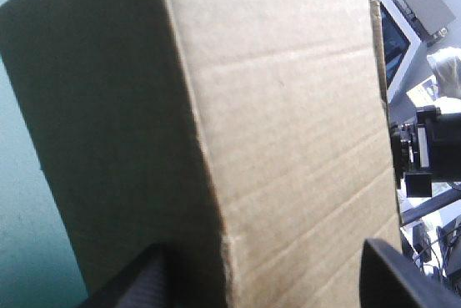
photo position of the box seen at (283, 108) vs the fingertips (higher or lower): higher
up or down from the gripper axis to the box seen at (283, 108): up
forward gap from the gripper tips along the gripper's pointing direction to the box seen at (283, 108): 2.4 centimetres
